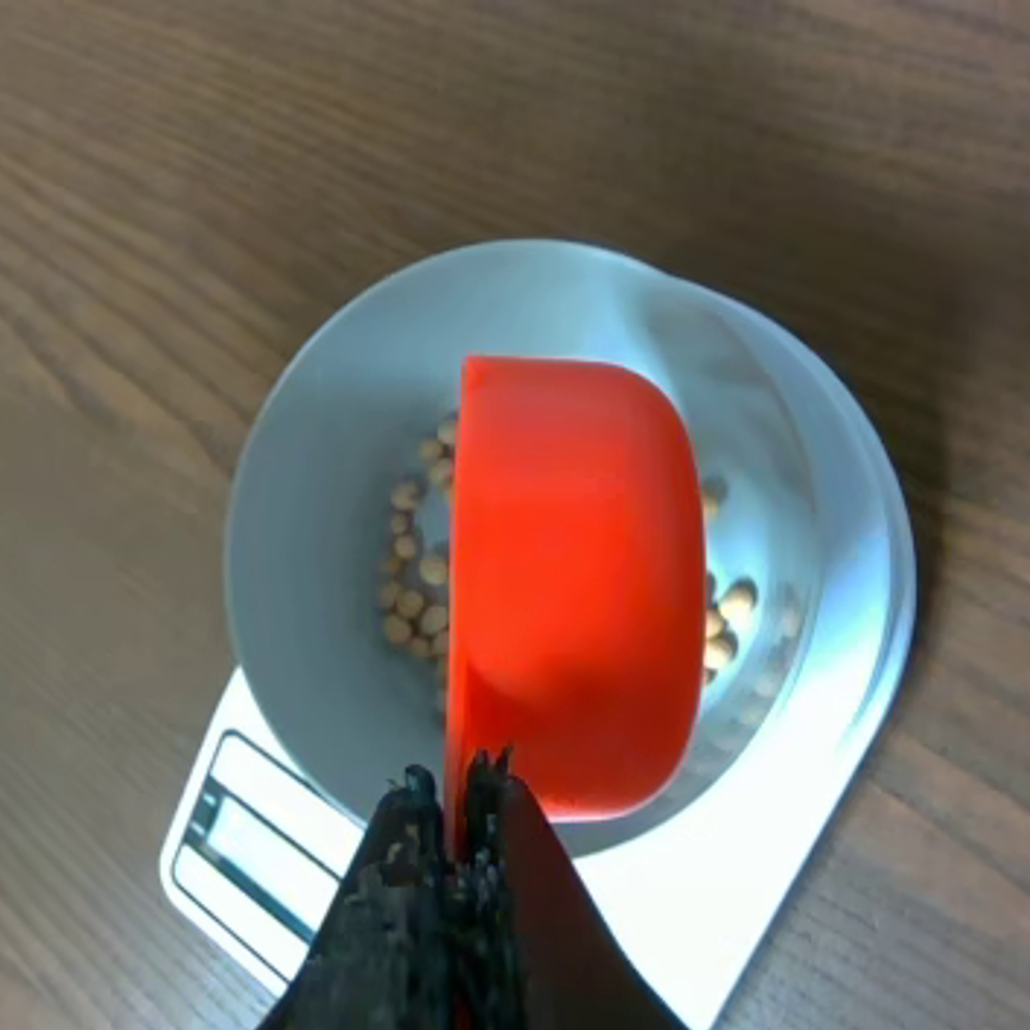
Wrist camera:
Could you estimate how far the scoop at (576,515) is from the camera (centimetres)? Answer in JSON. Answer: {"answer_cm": 10.9}
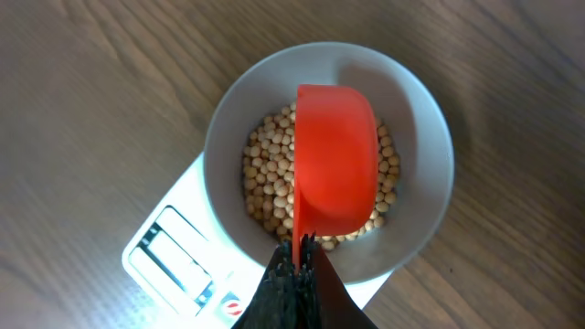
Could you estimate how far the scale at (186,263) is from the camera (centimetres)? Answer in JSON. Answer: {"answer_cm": 20.9}
